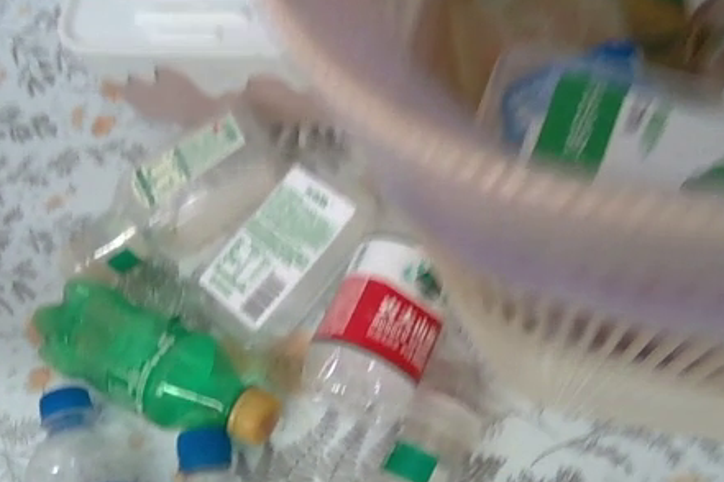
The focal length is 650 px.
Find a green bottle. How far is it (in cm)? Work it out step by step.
Location: (160, 369)
Edges: (134, 411), (180, 320)
Span in pixels = sqrt((180 - 134)^2 + (411 - 320)^2) = 102 px
Physical span: about 5.7 cm
Depth = focal length * physical span / span in pixels = 650 * 5.7 / 102 = 36.3 cm
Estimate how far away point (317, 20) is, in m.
0.11
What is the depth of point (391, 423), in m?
0.38
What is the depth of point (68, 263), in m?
0.41
